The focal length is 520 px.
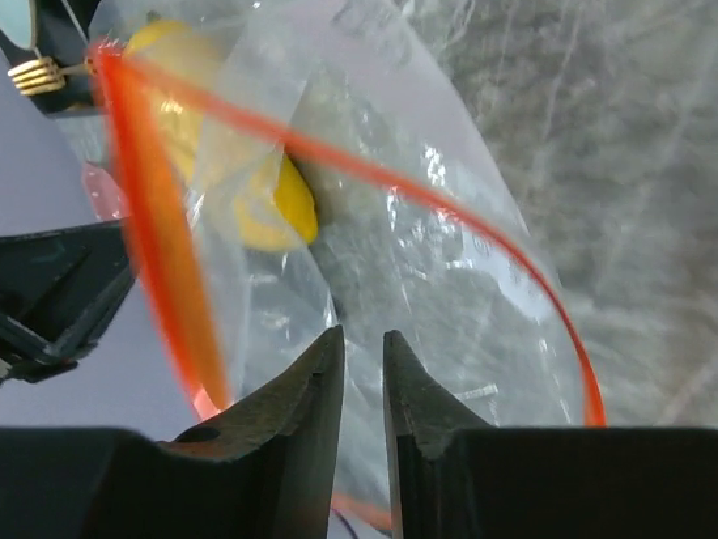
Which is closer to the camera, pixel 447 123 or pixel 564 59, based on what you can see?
pixel 564 59

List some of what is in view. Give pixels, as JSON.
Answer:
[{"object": "orange zip strip", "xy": [161, 266]}]

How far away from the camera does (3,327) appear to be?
0.25 meters

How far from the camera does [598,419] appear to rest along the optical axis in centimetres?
20.5

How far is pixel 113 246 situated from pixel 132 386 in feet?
1.76

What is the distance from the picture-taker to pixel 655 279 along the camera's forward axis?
0.15m

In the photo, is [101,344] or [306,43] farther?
[101,344]

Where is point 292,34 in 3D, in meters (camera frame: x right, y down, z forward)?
(-0.028, -0.098, 0.215)

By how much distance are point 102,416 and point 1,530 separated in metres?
0.78

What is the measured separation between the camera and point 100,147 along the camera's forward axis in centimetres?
51.1

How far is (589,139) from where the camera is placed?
14.5 centimetres

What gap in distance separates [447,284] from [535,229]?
6.1 cm

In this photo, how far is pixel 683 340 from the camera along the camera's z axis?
0.514ft

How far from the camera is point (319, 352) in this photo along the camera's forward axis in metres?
0.12

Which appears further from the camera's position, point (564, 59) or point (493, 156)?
point (493, 156)

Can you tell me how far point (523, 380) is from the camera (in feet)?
0.74

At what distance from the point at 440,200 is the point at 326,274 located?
0.12 meters

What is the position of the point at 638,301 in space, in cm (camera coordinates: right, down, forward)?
(9.0, 1.0, 16.1)
